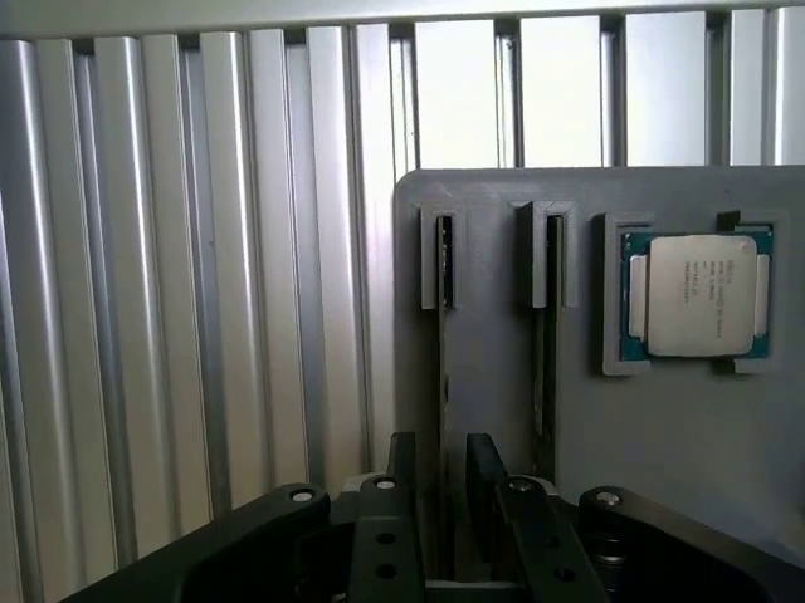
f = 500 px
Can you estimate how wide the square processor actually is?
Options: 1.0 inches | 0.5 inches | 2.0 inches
2.0 inches
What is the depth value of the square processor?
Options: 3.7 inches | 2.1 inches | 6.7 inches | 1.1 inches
6.7 inches
